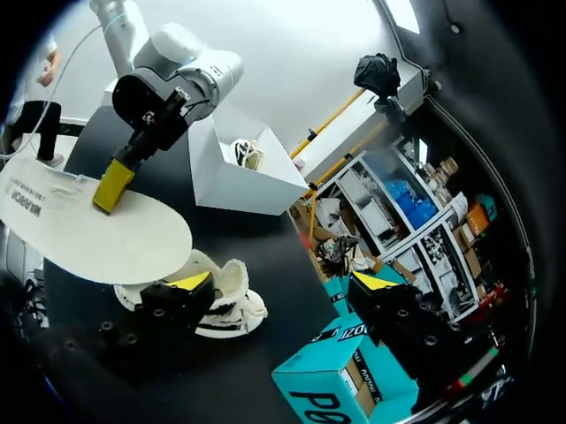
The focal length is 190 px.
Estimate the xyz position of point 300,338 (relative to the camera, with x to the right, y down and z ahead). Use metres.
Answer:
(0.037, 0.296, 0.353)

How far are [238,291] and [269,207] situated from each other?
355mm

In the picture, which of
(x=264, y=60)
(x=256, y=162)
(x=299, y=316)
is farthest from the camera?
(x=264, y=60)

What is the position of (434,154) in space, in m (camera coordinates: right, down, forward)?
(2.114, -0.789, 1.887)

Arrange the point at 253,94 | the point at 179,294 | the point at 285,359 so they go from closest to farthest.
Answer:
the point at 179,294, the point at 285,359, the point at 253,94

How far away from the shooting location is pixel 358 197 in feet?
6.856

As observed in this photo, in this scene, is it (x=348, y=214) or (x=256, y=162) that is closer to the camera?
(x=256, y=162)

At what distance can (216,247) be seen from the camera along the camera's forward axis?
0.372 metres

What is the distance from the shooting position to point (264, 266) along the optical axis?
435 millimetres

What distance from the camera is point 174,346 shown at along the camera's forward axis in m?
0.041

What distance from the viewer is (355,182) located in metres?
2.115

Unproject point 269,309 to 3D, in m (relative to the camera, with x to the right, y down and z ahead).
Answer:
(-0.032, 0.215, 0.361)

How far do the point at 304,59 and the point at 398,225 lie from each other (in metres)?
1.990

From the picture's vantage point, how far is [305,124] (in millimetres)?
1759

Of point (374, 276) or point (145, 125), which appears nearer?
point (145, 125)

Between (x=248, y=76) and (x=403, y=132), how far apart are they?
2.336 m

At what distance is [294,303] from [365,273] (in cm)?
148.1

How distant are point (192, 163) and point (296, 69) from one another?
1.322 meters

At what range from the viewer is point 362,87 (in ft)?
3.418

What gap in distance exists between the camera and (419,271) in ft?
5.104

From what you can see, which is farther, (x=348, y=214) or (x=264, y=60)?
(x=348, y=214)

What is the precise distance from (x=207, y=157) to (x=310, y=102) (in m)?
1.533

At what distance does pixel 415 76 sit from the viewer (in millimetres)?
1400
